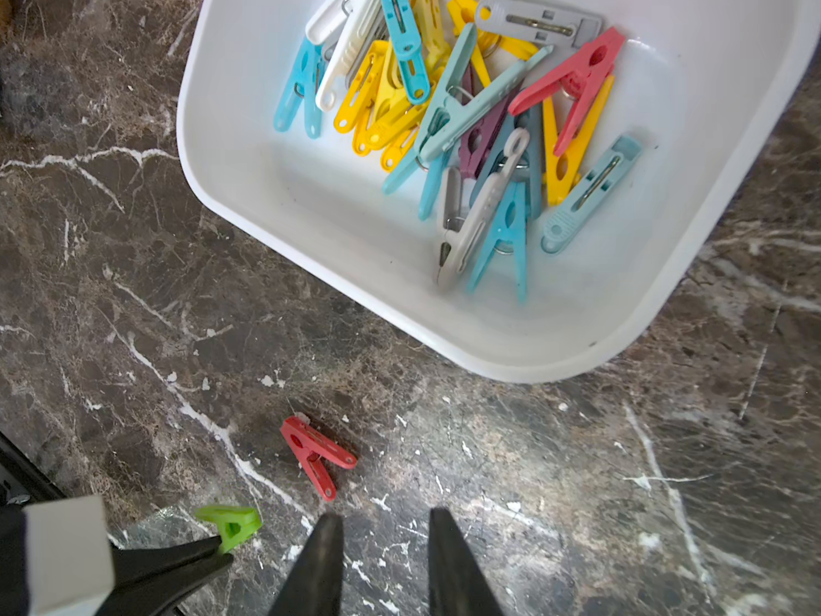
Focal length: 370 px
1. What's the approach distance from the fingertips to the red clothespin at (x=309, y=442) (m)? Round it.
0.12 m
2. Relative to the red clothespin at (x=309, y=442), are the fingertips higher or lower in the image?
Lower
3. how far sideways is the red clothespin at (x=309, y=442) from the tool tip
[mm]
Left by 50 mm
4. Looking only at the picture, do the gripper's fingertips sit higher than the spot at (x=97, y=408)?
No
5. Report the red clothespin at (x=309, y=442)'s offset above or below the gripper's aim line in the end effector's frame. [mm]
Down by 87 mm
